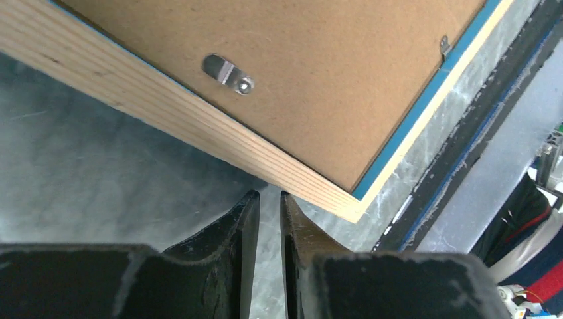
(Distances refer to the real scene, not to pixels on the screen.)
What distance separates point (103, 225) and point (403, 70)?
173mm

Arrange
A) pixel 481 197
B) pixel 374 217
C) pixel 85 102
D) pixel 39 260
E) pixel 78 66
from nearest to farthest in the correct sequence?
pixel 39 260 → pixel 78 66 → pixel 85 102 → pixel 374 217 → pixel 481 197

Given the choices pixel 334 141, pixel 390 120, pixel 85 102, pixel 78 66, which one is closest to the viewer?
pixel 78 66

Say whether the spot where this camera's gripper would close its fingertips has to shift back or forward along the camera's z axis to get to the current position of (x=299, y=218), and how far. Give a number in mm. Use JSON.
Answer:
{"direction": "back", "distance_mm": 47}

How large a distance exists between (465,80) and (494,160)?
248mm

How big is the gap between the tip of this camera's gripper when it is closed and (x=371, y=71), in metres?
0.085

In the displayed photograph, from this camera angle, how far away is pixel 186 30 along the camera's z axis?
9.2cm

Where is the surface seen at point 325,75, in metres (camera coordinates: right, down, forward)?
(0.021, -0.040, 0.135)

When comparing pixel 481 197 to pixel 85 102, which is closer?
pixel 85 102

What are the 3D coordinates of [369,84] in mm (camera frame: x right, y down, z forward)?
(48, -42, 156)

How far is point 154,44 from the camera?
87 mm

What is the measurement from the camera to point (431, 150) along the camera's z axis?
27.5 cm

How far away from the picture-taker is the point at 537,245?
30.82 inches

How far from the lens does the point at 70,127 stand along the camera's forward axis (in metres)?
0.091

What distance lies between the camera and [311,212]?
198 millimetres

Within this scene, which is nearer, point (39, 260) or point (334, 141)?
point (39, 260)

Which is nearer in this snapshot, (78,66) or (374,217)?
(78,66)

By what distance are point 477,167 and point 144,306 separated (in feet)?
1.468

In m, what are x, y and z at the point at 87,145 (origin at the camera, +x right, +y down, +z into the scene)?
(-0.066, -0.005, 0.097)

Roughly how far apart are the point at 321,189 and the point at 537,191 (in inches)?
40.03

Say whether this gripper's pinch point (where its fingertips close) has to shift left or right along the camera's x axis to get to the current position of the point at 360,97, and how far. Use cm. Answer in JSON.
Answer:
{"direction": "right", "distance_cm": 5.0}

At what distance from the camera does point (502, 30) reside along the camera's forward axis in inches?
9.72

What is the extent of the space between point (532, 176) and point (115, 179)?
1.054 meters

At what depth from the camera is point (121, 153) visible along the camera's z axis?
105mm

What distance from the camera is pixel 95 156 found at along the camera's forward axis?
0.328ft

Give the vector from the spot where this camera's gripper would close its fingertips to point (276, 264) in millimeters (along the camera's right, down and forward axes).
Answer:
(3, 55, 52)

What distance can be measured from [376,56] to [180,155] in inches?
4.32
